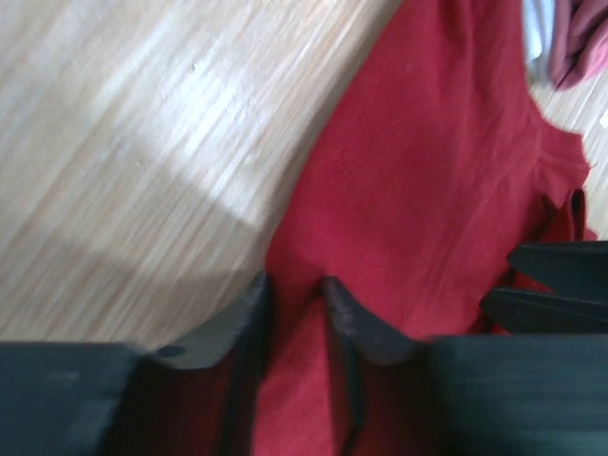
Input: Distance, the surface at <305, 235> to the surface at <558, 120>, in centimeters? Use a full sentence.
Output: In the real scene, the surface at <305, 235> and the surface at <558, 120> are separated by 20.8 centimeters, point to point.
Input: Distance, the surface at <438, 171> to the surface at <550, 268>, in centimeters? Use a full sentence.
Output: In the real scene, the surface at <438, 171> and the surface at <550, 268> are separated by 6.7 centimeters, point to point.
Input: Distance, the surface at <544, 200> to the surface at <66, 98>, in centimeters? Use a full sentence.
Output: In the real scene, the surface at <544, 200> and the surface at <66, 98> are separated by 25.4 centimeters, point to point.
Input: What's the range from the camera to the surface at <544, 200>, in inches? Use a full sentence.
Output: The z-distance from the camera to the surface at <544, 200> is 9.1 inches.
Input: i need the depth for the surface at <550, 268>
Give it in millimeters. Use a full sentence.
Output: The surface at <550, 268> has a depth from the camera of 168 millimeters.
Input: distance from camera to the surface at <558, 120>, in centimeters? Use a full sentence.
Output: The estimated depth of the surface at <558, 120> from the camera is 24.3 centimeters.
